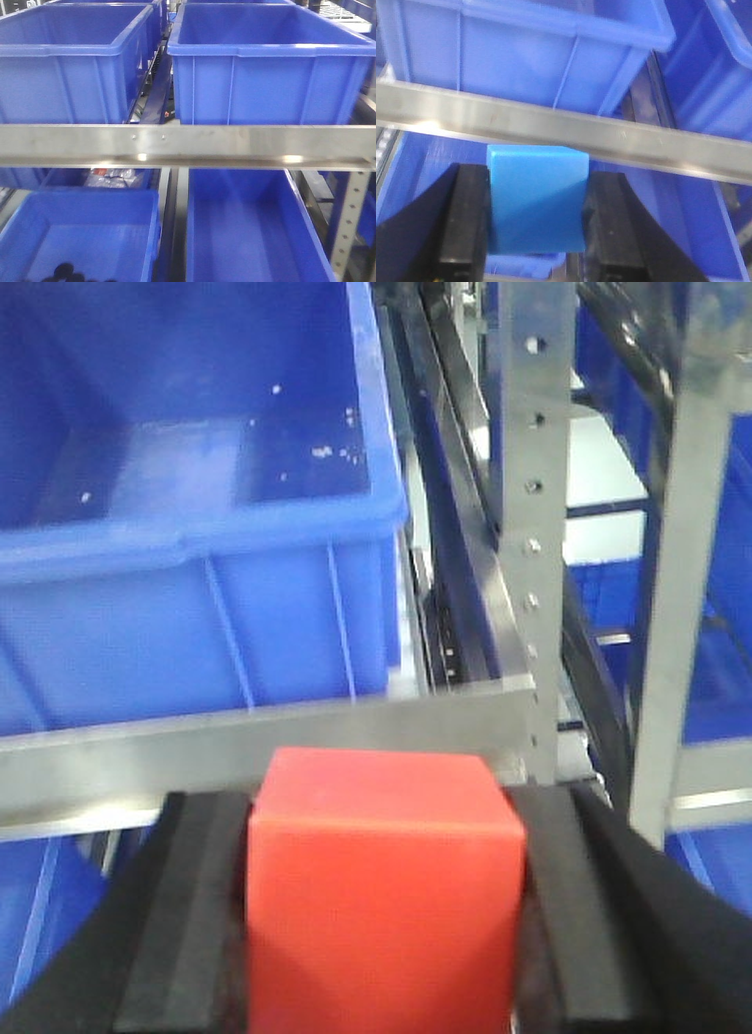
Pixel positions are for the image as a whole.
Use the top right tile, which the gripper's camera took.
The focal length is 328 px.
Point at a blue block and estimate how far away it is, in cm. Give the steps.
Location: (537, 199)
Endpoints: (537, 145), (537, 253)
Apparent size = 253 - 145 = 108 px
True size: about 3.8 cm
Distance from the camera = focal length * true size / apparent size = 328 * 3.8 / 108 = 11.5 cm
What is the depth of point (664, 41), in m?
0.39
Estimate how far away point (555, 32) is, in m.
0.38
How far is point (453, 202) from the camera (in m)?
0.09
